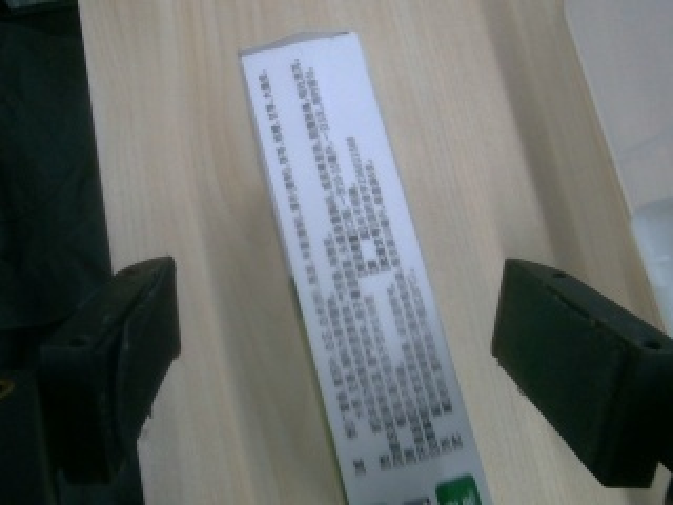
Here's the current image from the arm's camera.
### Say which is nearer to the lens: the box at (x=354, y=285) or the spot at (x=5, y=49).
box at (x=354, y=285)

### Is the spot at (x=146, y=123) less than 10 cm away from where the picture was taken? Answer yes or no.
No

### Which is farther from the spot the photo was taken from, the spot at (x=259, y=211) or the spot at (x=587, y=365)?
spot at (x=259, y=211)

